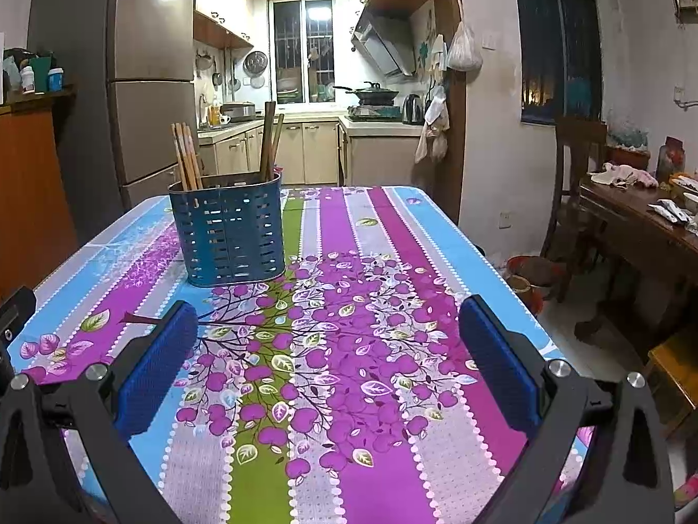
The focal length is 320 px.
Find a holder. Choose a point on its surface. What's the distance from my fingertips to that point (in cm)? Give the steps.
Where the fingertips would meet: at (330, 303), depth: about 12.9 cm
Holder: at (230, 231), depth: about 40.3 cm
Ahead = object depth - fingertip depth = 40.3 - 12.9 = 27.4 cm
Right of the fingertips: about -12.8 cm
Down from the fingertips: about -1.6 cm
Straight-line distance = sqrt(ahead^2 + right^2 + down^2) = sqrt(27.4^2 + (-12.8)^2 + (-1.6)^2) = 30.3 cm
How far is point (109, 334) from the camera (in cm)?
31.3
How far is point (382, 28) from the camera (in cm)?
210.2
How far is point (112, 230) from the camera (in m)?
0.621
